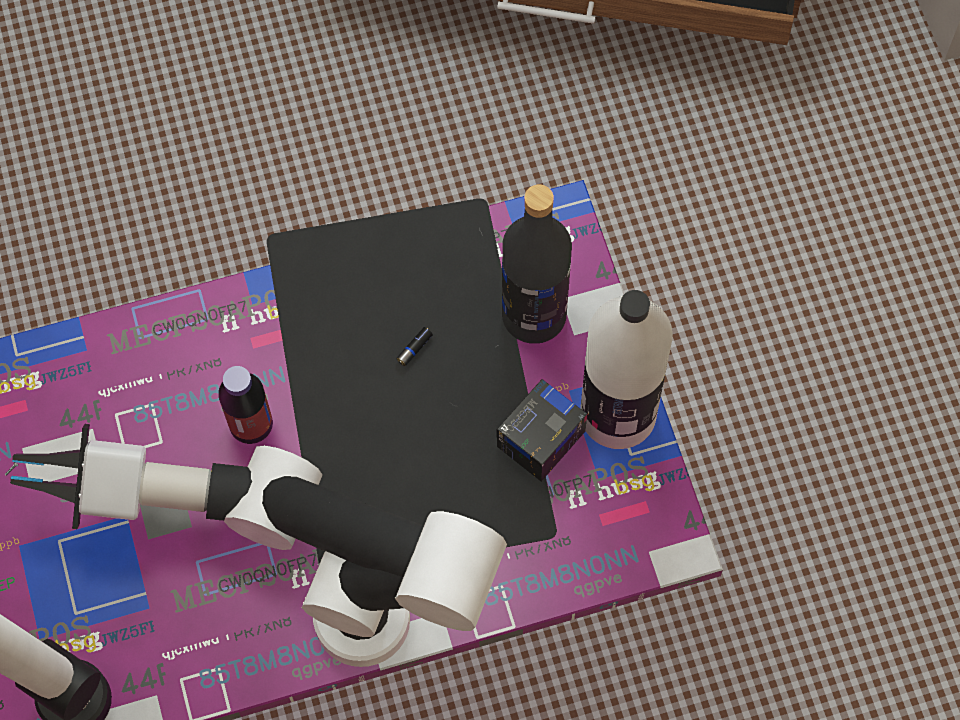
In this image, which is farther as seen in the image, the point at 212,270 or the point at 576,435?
the point at 212,270

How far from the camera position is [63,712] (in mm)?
2088

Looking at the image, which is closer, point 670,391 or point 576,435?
point 576,435

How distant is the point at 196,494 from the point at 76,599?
19.8cm

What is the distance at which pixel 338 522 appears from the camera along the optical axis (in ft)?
6.716

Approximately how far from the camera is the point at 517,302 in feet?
7.451

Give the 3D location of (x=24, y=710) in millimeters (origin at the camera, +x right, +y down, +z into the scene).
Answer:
(-496, 382, 2206)

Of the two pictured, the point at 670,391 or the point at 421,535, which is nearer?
the point at 421,535

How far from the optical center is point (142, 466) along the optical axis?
218.7 centimetres

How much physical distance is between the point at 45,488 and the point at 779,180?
1501 mm

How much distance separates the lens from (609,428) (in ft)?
7.413

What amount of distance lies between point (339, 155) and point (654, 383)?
126.5 centimetres

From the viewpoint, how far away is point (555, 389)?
2280 mm

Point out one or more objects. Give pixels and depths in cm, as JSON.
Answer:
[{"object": "bottle", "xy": [245, 405], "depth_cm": 222.5}]

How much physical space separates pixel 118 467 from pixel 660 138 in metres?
1.399

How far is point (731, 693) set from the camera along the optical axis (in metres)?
2.953

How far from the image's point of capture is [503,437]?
2269 millimetres

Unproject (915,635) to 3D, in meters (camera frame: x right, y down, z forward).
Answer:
(0.641, 0.406, 2.984)
